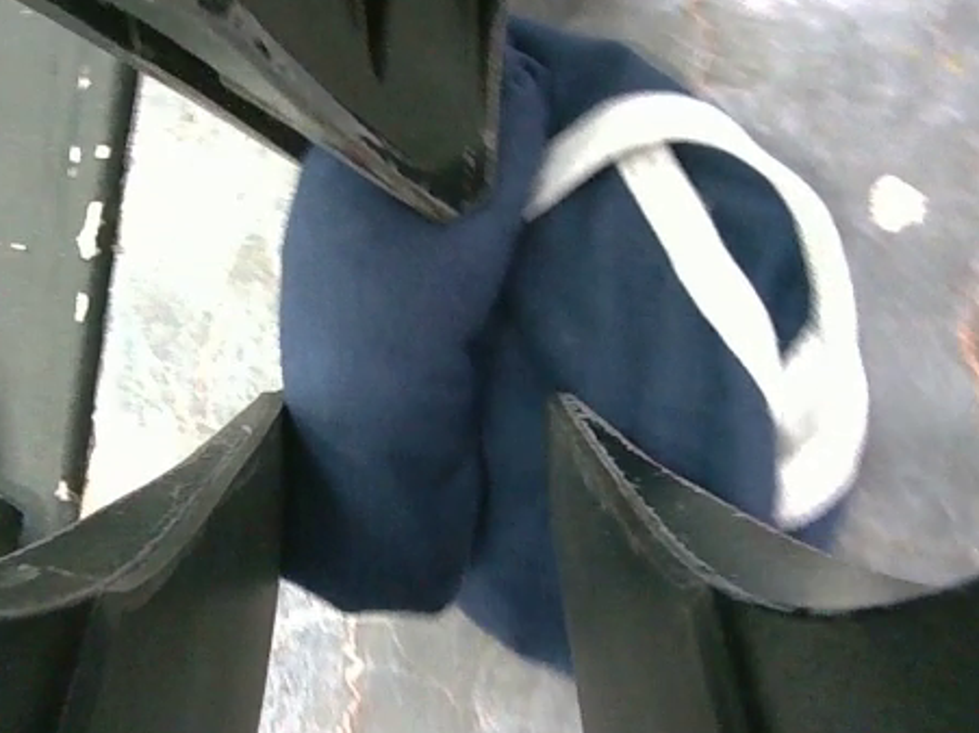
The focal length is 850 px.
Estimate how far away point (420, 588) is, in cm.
13.9
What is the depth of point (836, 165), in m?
0.134
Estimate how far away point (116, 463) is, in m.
0.198
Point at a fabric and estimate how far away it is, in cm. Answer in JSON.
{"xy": [433, 339], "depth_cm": 13.2}
